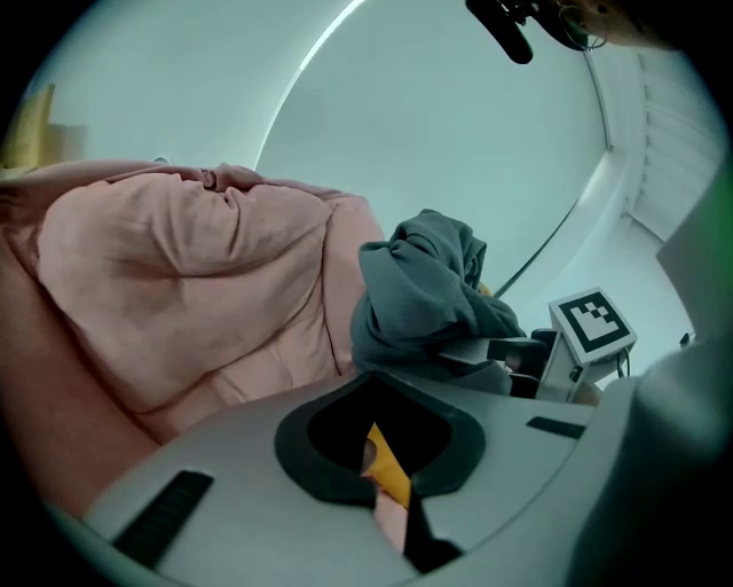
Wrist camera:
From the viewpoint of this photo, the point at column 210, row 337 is 14.7cm away.
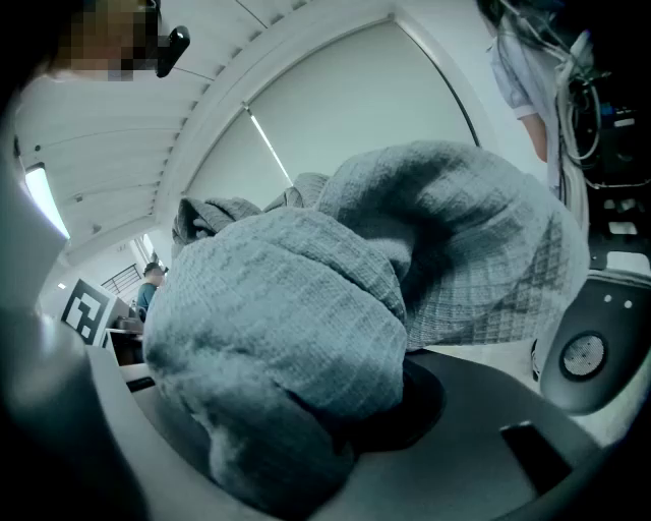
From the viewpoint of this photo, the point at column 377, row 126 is 101.7cm away.
